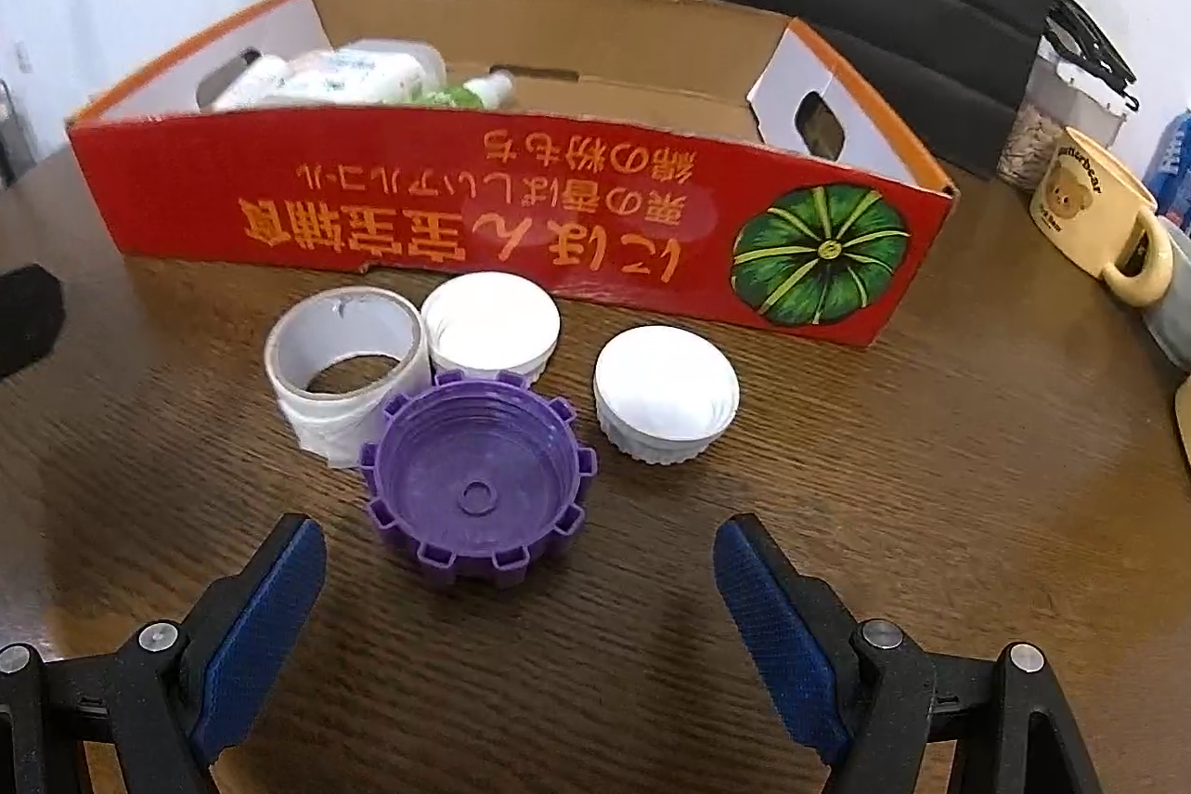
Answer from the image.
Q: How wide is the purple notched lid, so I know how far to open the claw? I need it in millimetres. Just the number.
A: 51
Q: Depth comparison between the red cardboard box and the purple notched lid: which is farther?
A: red cardboard box
